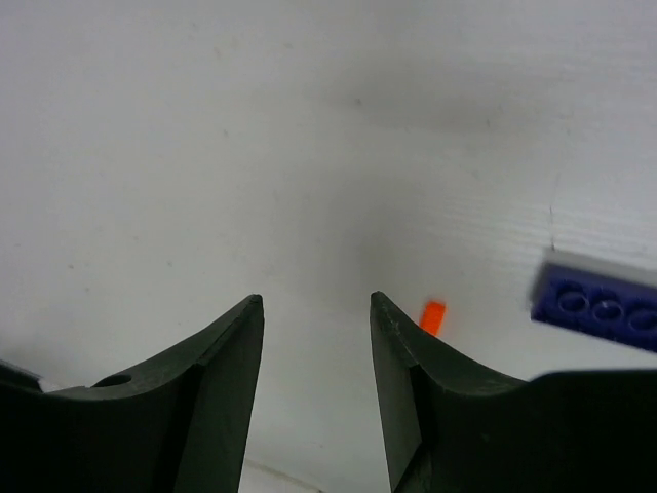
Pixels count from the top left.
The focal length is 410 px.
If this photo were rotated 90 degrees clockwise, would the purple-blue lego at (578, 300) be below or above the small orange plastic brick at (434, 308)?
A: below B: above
A
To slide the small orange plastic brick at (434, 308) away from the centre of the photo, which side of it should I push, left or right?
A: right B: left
B
